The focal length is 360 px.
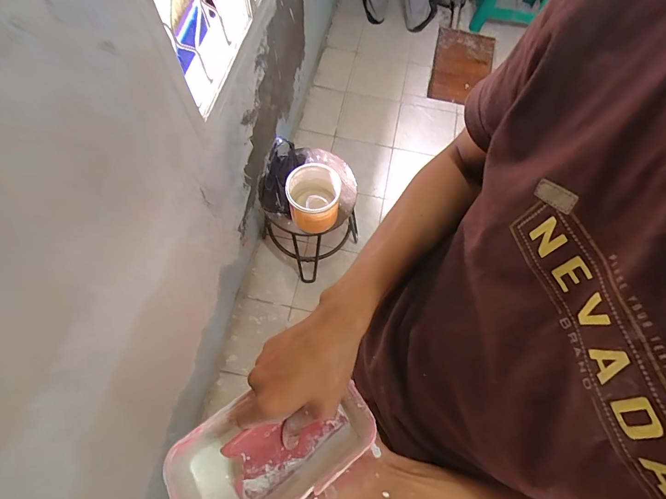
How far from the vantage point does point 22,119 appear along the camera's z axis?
19.73 inches

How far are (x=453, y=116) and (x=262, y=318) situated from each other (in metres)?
1.446

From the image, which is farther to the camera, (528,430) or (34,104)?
(34,104)

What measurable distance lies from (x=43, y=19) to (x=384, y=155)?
1.495 m

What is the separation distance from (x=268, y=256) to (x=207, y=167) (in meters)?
0.642

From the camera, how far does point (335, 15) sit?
6.757 ft

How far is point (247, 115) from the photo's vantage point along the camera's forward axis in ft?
3.876

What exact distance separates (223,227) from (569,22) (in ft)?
3.594

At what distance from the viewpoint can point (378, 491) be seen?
366mm

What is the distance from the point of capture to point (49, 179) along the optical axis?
1.938 ft

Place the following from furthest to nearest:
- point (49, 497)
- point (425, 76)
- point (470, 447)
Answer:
1. point (425, 76)
2. point (49, 497)
3. point (470, 447)

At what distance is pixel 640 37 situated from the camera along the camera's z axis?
176mm

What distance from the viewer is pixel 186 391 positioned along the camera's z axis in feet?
3.842

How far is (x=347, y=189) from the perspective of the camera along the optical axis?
120.3 cm

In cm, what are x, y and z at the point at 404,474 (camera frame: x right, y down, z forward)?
(7.4, 23.3, 37.3)

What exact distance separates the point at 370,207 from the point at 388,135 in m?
0.463

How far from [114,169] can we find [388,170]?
1311 millimetres

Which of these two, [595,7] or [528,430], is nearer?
[595,7]

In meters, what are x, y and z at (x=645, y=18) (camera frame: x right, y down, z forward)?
(0.151, -0.112, 0.175)

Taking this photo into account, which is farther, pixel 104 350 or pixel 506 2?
pixel 506 2

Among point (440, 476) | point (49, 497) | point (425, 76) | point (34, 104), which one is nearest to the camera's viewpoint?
point (440, 476)

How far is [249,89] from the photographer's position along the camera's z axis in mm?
1172

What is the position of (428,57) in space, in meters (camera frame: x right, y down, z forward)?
(0.555, -1.119, 2.105)
